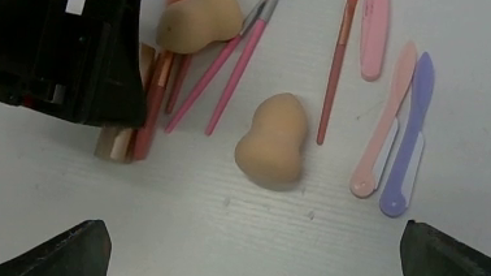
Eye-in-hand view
Horizontally in the image, the lilac stick at x=411, y=129 is, relative to the red stick at x=334, y=65, to the right.
The correct sideways move for the gripper to line up with the pink stick at x=373, y=39 is to the right.
Toward the lilac stick at x=411, y=129, the red stick at x=334, y=65 must move in the image in this vertical direction: down.
